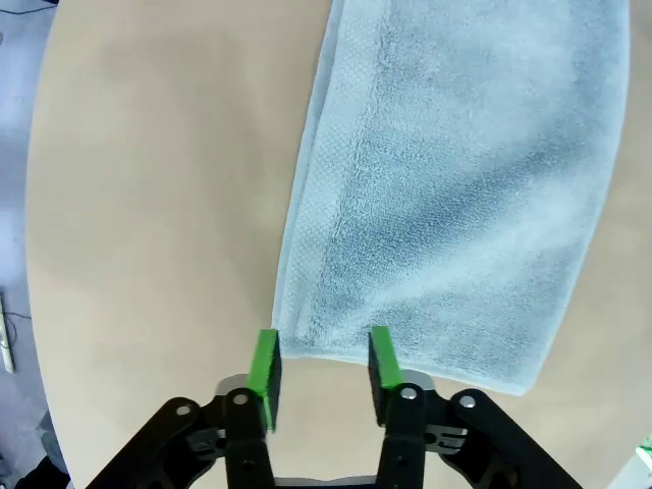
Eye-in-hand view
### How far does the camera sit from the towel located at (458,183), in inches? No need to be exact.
7 in.

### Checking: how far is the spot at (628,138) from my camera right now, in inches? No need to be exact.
7 in.

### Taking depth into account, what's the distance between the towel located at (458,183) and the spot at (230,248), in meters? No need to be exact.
0.13 m.

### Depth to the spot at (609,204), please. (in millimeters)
180 mm.

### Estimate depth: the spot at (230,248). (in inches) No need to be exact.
8 in.

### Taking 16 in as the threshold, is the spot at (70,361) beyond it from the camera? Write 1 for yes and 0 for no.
0

